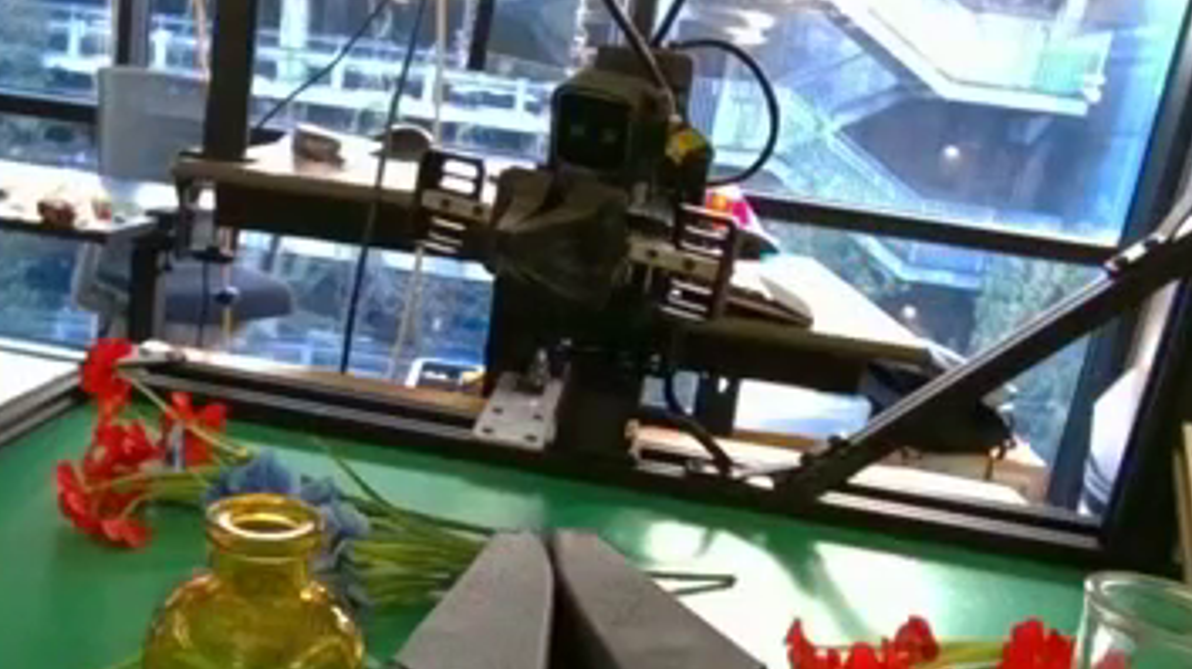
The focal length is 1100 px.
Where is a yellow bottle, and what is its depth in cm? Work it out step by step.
Location: (251, 647)
Edges: (146, 641), (363, 641)
Span in pixels = 363 - 146 = 217 px
Actual span ≈ 6.4 cm
Depth = focal length * actual span / span in pixels = 1100 * 6.4 / 217 = 32.4 cm
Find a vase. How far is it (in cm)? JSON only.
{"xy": [1173, 650], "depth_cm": 28.9}
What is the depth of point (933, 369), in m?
1.085
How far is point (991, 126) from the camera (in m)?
3.467
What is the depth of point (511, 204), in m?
0.602
